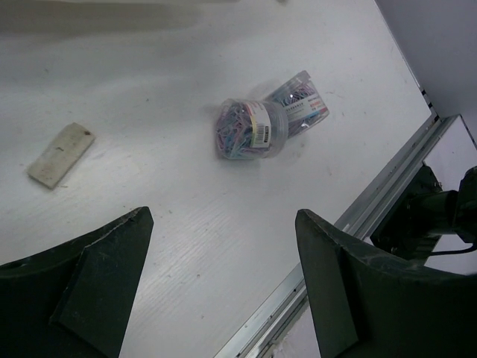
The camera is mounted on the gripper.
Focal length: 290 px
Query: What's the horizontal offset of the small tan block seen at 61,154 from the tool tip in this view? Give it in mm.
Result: Roughly 130 millimeters left.
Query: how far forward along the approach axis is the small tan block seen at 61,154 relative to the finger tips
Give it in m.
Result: About 0.078 meters, forward only.
